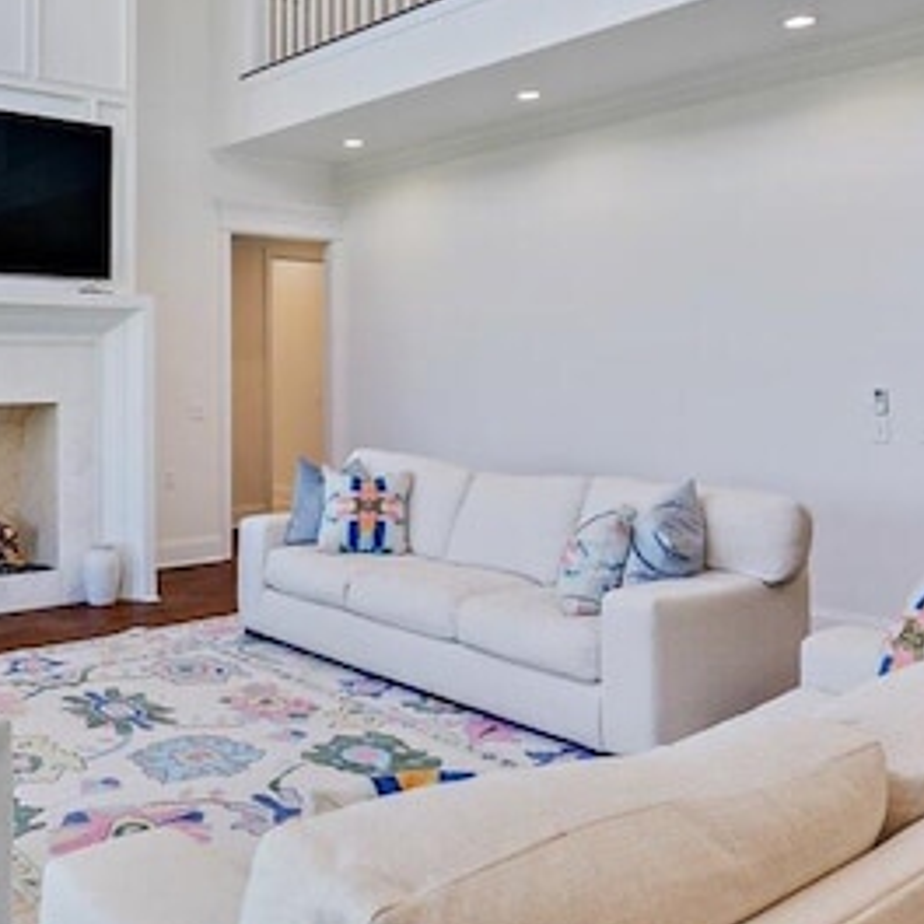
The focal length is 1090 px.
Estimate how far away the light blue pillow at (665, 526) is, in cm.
377.5
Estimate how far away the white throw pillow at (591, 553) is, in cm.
384.2
